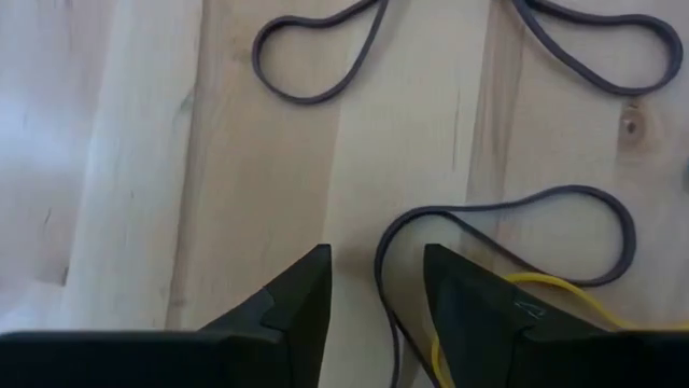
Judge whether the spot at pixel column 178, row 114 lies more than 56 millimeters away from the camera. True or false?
true
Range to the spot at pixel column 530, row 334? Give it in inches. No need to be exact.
about 2 inches
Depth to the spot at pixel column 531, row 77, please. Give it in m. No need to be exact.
about 0.11 meters
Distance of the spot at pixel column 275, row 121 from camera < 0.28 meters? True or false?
true
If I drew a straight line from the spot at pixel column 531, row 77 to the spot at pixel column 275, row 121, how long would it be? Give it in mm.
about 84 millimeters
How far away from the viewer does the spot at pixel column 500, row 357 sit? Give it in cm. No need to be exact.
about 6 centimeters
